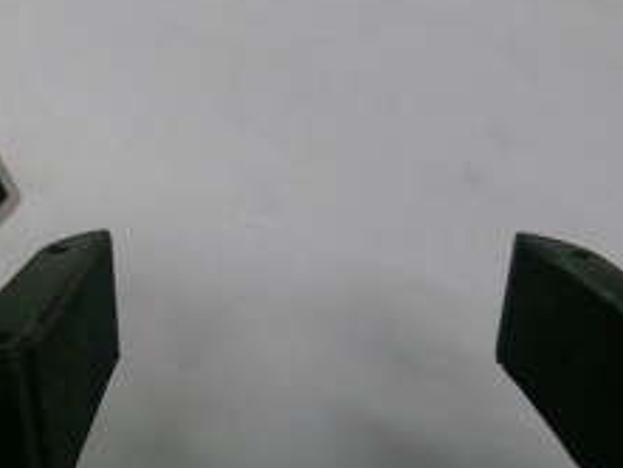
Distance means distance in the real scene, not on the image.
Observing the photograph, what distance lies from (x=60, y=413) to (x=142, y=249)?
0.209 feet

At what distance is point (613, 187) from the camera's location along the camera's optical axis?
17.5cm

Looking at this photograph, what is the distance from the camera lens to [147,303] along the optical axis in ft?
0.409

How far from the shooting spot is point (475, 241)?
0.504 feet

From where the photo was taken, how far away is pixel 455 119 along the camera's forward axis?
177mm

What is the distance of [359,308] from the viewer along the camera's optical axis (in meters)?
0.135

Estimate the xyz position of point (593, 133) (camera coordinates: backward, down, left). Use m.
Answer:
(-0.186, -0.029, -0.081)

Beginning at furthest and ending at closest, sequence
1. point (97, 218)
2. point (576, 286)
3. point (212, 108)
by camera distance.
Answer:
point (212, 108) > point (97, 218) > point (576, 286)

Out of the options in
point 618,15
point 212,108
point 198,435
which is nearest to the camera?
point 198,435

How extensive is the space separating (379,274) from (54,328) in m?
0.085

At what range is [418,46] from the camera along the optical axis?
0.193 meters

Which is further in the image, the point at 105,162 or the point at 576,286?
the point at 105,162

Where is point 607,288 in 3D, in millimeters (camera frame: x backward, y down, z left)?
(-81, 7, -37)

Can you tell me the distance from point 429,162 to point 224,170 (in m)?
0.055

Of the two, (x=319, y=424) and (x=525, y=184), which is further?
(x=525, y=184)

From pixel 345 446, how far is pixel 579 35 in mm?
166

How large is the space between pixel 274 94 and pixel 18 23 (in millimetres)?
73

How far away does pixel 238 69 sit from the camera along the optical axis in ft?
0.560

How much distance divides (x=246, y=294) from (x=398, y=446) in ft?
0.143

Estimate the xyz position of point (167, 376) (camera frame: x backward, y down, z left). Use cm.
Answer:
(-11.7, 2.8, 2.8)

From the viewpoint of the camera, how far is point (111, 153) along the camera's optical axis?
145mm

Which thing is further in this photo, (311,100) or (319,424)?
(311,100)

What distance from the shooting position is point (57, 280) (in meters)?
0.078
